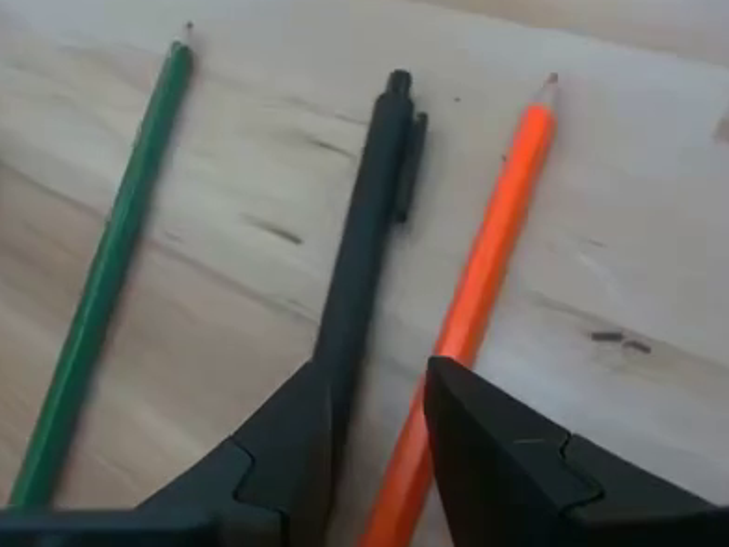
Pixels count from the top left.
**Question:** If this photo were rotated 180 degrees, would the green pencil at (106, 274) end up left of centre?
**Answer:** no

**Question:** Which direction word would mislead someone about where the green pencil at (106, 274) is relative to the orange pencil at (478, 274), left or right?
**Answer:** right

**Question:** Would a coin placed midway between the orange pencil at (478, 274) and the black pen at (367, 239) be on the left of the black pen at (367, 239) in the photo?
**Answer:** no

